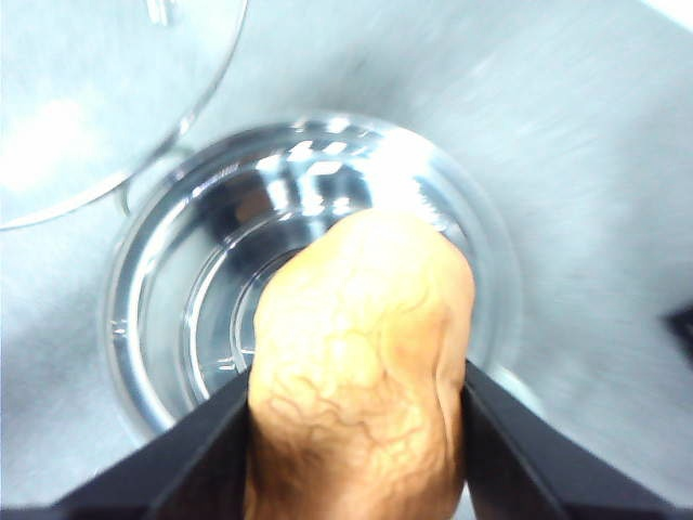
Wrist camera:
How far away does point x=645, y=338 sit from the point where this was shot? Answer: 404mm
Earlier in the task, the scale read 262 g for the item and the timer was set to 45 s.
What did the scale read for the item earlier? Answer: 262 g
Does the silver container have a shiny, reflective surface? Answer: Yes, it does
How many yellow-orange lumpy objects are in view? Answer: There is one yellow-orange lumpy object.
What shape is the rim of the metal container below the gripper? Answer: Round
